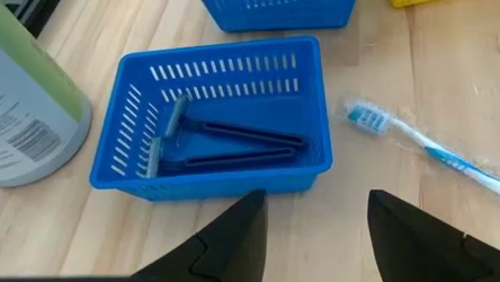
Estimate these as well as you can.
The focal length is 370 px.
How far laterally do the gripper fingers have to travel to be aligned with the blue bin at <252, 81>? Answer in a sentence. That's 3.9 cm left.
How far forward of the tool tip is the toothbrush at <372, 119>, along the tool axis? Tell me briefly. Still 18.4 cm.
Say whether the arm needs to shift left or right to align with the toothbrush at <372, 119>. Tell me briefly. My answer: right.
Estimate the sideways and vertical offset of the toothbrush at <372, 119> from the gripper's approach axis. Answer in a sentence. It's 5.7 cm right and 2.4 cm down.
